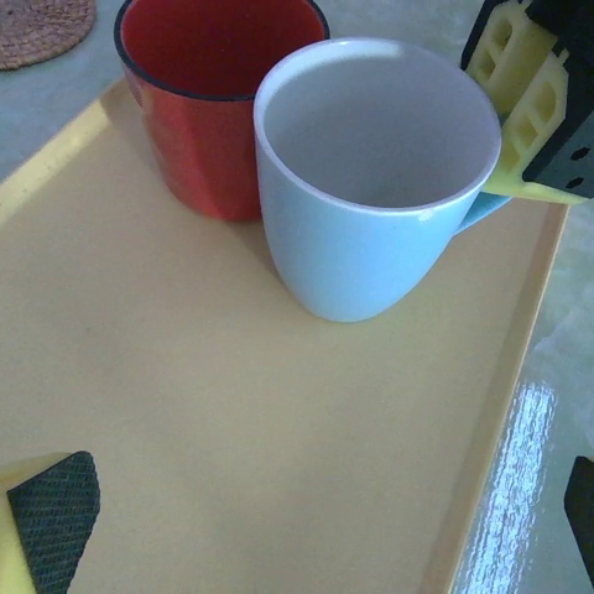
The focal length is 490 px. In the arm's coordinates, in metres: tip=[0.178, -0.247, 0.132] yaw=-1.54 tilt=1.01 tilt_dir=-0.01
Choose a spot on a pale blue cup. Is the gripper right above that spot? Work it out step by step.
Pale blue cup: pixel (378, 136)
Spot straight below the gripper: (308, 507)
Offset right in the picture ≈ 0.021 m
Offset up in the picture ≈ 0.137 m
Picture right, in the arm's axes = (cos(yaw), sin(yaw)) = (cos(-1.54), sin(-1.54)) = (0.031, -1.000)
Picture up, in the arm's axes = (-sin(yaw), cos(yaw)) = (1.000, 0.031)
Move = offset right × picture right + offset up × picture up = 0.021 × (0.031, -1.000) + 0.137 × (1.000, 0.031) = (0.138, -0.017) m
Target = tip + move = (0.178, -0.247) + (0.138, -0.017) = (0.316, -0.264) m
Distance to move = √(0.138² + (-0.017)²) = 0.139 m
Lined up (within 0.02 m)? 0.139 ≥ 0.02, so no
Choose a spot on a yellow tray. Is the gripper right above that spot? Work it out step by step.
Yellow tray: pixel (281, 451)
Spot straight below the gripper: (308, 507)
Offset right in the picture ≈ -0.012 m
Offset up in the picture ≈ 0.022 m
Picture right, in the arm's axes = (cos(yaw), sin(yaw)) = (cos(-1.54), sin(-1.54)) = (0.031, -1.000)
Picture up, in the arm's axes = (-sin(yaw), cos(yaw)) = (1.000, 0.031)
Move = offset right × picture right + offset up × picture up = -0.012 × (0.031, -1.000) + 0.022 × (1.000, 0.031) = (0.022, 0.013) m
Target = tip + move = (0.178, -0.247) + (0.022, 0.013) = (0.200, -0.234) m
Distance to move = √(0.022² + 0.013²) = 0.026 m
Lined up (within 0.02 m)? 0.026 ≥ 0.02, so no
